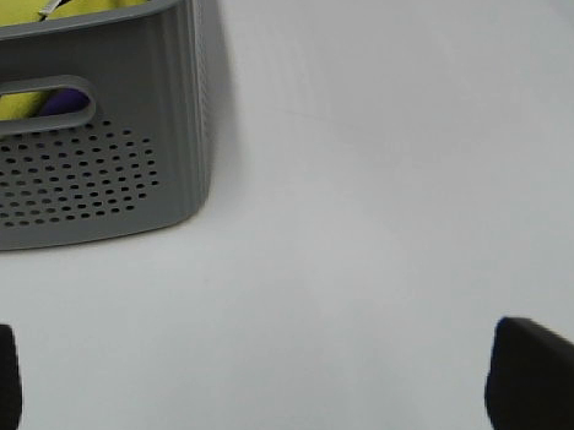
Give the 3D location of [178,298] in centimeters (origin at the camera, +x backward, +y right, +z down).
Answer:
(-39.7, -7.2, 5.5)

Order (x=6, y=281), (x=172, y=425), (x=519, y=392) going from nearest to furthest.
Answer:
1. (x=519, y=392)
2. (x=172, y=425)
3. (x=6, y=281)

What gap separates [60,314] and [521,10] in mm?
517

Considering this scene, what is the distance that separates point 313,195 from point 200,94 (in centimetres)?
12.3

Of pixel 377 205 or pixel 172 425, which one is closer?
pixel 172 425

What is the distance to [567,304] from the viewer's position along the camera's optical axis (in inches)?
15.92

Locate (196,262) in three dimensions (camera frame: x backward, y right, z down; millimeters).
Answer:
(-416, -62, 33)

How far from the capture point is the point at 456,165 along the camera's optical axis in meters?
0.479

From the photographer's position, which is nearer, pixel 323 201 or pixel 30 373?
pixel 30 373

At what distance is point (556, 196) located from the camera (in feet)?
1.510

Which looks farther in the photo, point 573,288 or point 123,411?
point 573,288

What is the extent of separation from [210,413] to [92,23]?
0.222m

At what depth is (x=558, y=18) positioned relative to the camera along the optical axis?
23.93 inches

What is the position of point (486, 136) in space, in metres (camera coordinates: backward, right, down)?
(-0.500, 0.160, -0.064)

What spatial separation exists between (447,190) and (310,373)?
18.2cm

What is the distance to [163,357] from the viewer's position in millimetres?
371

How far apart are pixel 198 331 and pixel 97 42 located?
0.187 m

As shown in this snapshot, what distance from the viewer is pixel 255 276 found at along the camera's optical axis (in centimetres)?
41.0

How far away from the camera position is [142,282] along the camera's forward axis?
405 millimetres

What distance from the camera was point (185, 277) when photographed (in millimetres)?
408

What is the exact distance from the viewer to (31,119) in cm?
32.5

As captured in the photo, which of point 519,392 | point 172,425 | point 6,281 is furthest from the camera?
point 6,281

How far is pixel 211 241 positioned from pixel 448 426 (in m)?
0.191
